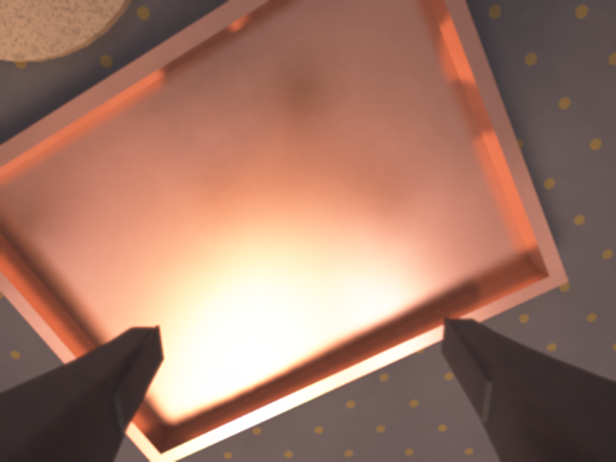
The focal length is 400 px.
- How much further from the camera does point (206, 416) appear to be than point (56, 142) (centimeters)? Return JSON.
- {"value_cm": 3.9}
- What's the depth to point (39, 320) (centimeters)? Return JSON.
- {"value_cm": 15.2}
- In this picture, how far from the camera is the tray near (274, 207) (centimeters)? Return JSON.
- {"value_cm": 15.1}
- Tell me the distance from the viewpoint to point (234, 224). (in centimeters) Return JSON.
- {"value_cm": 15.3}
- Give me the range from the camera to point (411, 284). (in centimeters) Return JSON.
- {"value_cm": 16.3}
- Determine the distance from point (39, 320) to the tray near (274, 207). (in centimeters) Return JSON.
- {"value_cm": 10.0}
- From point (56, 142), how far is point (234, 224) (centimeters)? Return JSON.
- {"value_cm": 7.0}
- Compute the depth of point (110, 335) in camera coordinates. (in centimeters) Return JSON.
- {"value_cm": 16.8}
